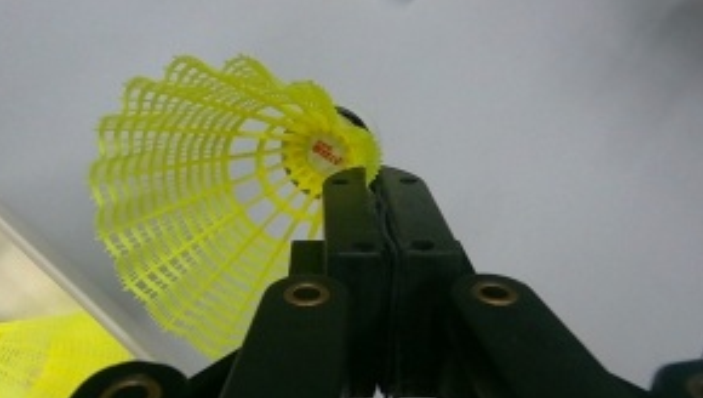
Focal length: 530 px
From the viewpoint of this photo, the spot at pixel <490, 81> is 33.7 cm away.
The estimated depth of the spot at pixel <335, 331> from the camera is 7.0 cm.
The distance between the lens and the spot at pixel <204, 389> is 6.9 cm.
The range from the camera to the spot at pixel <473, 287> is 8.1 cm.
The spot at pixel <437, 217> lies at roughly 10.2 cm from the camera.
